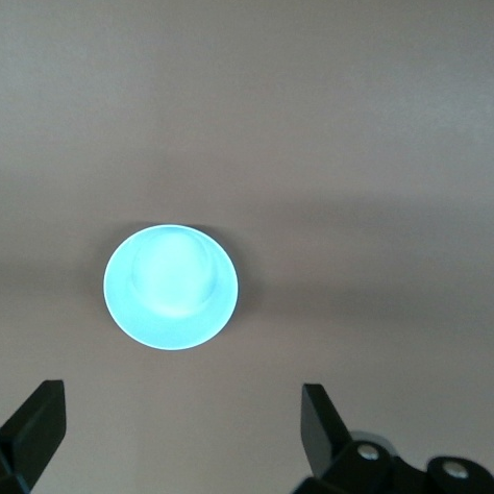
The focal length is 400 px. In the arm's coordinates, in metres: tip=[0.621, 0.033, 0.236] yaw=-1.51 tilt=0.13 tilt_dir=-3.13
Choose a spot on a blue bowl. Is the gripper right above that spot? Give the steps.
Blue bowl: pixel (171, 287)
Where the gripper would land: (201, 248)
Gap right in the image ≈ -0.031 m
Gap up in the image ≈ -0.040 m
Image right, in the arm's axes = (cos(yaw), sin(yaw)) = (cos(-1.51), sin(-1.51)) = (0.061, -0.998)
Image up, in the arm's axes = (-sin(yaw), cos(yaw)) = (0.998, 0.061)
Move = gap right × image right + gap up × image up = -0.031 × (0.061, -0.998) + (-0.040) × (0.998, 0.061) = (-0.042, 0.028) m
Goal = tip + move = (0.621, 0.033) + (-0.042, 0.028) = (0.579, 0.061) m
Distance to move = √((-0.042)² + 0.028²) = 0.050 m
Lined up (within 0.02 m)? 0.050 ≥ 0.02, so no
